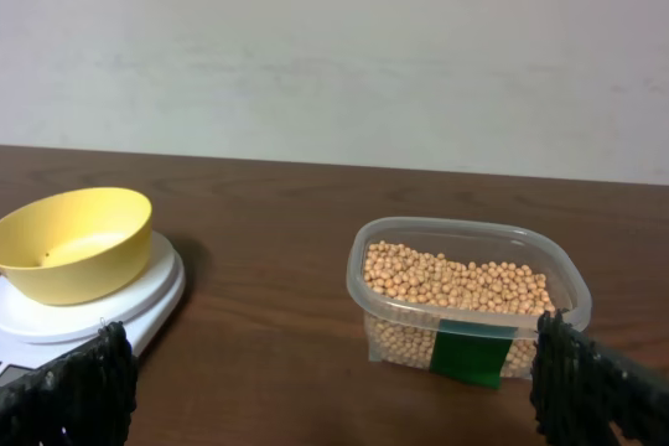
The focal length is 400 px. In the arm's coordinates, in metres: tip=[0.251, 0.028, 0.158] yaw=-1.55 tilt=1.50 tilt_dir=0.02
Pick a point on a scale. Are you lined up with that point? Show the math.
Scale: at (13, 333)
Going straight down, the gripper lands: below the picture
Error right in the picture ≈ -0.225 m
Error up in the picture ≈ 0.142 m
Picture right, in the arm's axes = (cos(yaw), sin(yaw)) = (cos(-1.55), sin(-1.55)) = (0.021, -1.000)
Picture up, in the arm's axes = (-sin(yaw), cos(yaw)) = (1.000, 0.021)
Move = error right * picture right + error up * picture up = -0.225 * (0.021, -1.000) + 0.142 * (1.000, 0.021) = (0.137, 0.228) m
New position = tip + move = (0.251, 0.028) + (0.137, 0.228) = (0.388, 0.256) m
Length of the move = sqrt(0.137^2 + 0.228^2) = 0.266 m
Lined up (within 0.02 m)? 0.266 >= 0.02, so no
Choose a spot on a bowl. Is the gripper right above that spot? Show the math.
Bowl: at (65, 247)
Going straight down, the gripper lands: below the picture
Error right in the picture ≈ -0.230 m
Error up in the picture ≈ 0.226 m
Picture right, in the arm's axes = (cos(yaw), sin(yaw)) = (cos(-1.55), sin(-1.55)) = (0.021, -1.000)
Picture up, in the arm's axes = (-sin(yaw), cos(yaw)) = (1.000, 0.021)
Move = error right * picture right + error up * picture up = -0.230 * (0.021, -1.000) + 0.226 * (1.000, 0.021) = (0.221, 0.235) m
New position = tip + move = (0.251, 0.028) + (0.221, 0.235) = (0.472, 0.263) m
Length of the move = sqrt(0.221^2 + 0.235^2) = 0.323 m
Lined up (within 0.02 m)? 0.323 >= 0.02, so no
